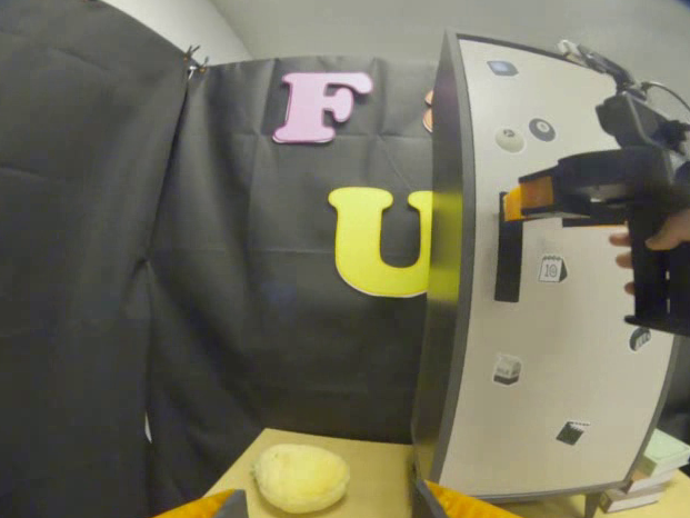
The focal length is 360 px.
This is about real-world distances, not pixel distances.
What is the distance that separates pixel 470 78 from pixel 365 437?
94.6 cm

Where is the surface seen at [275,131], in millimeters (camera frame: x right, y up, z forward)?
(-200, 438, 986)

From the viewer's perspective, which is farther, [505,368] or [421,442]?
[421,442]

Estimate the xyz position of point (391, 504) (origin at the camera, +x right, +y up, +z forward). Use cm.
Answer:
(10.1, -54.3, 54.0)

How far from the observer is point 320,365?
86.2cm

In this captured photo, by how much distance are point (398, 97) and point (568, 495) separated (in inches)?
47.44

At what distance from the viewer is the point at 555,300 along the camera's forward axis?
1.345 feet

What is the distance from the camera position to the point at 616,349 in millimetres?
390

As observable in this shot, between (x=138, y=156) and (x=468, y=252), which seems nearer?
(x=468, y=252)

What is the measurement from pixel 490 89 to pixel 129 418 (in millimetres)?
1105

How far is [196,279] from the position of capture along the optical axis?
2.908 feet

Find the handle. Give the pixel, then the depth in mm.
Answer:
(507, 260), 421 mm

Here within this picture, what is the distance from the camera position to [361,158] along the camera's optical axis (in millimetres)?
957

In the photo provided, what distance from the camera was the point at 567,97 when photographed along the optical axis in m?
0.43

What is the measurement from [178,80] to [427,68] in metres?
0.80

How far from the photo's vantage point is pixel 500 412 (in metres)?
0.41

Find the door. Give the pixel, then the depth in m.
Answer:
(566, 355), 0.401 m

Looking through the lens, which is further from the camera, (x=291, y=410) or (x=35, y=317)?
(x=291, y=410)

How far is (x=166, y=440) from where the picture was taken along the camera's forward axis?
0.83m
